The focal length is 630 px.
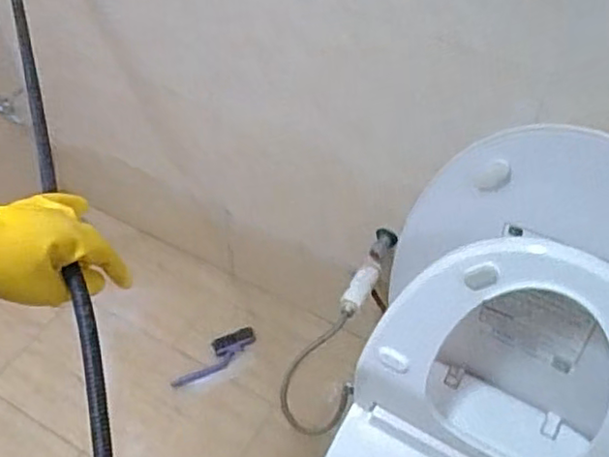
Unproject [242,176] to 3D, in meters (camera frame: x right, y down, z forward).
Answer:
(-0.150, -0.125, 1.535)

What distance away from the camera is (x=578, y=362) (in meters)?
0.816

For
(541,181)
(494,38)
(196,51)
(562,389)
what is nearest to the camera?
(541,181)

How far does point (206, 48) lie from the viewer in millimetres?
1282

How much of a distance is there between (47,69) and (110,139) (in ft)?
0.732

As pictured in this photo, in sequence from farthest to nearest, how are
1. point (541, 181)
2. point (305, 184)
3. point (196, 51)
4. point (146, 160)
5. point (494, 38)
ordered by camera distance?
point (146, 160), point (305, 184), point (196, 51), point (494, 38), point (541, 181)

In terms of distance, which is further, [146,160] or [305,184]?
[146,160]

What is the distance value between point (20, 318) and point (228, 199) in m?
0.622

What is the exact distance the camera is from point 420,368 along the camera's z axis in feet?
2.624

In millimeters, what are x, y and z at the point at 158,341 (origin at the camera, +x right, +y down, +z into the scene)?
(-367, 283, 1597)

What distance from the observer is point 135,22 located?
4.178ft

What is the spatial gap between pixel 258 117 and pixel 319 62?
0.746ft

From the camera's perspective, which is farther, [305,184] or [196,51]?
[305,184]

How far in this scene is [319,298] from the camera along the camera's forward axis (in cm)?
157.2

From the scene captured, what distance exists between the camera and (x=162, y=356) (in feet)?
5.155

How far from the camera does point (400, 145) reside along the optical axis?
1183 millimetres

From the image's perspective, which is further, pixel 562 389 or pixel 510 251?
pixel 562 389

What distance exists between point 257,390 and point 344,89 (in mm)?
723

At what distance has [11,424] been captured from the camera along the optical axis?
1.451 metres

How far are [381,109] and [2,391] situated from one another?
1.095m

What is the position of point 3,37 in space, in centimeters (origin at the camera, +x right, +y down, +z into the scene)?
(-71.0, -45.1, 151.1)

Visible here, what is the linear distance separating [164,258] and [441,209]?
1103 millimetres

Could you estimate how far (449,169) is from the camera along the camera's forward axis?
72.2 centimetres
